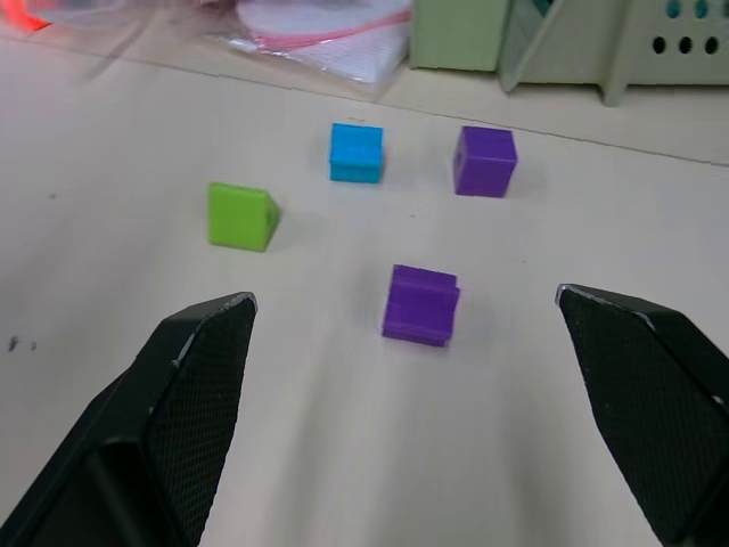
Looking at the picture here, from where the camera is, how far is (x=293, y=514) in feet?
0.508

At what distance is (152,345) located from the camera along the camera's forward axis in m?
0.069

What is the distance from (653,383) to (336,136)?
0.704 ft

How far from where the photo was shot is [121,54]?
359 millimetres

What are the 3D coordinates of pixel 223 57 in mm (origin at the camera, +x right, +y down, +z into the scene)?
(-117, -176, 362)

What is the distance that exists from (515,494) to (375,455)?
0.174 feet

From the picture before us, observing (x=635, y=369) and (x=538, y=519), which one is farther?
(x=538, y=519)

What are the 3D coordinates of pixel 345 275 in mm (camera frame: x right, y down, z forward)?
(-10, 2, 222)

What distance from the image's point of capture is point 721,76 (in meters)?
0.324

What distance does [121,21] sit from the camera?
1.169 ft

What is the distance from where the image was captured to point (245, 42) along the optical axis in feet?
1.166

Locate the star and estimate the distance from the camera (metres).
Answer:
[419, 304], 0.187 metres

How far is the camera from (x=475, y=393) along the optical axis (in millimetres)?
184

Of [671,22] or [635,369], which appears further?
[671,22]

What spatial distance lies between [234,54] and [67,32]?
5.98 inches

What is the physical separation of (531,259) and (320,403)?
131 mm

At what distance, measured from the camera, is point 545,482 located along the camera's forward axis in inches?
6.39
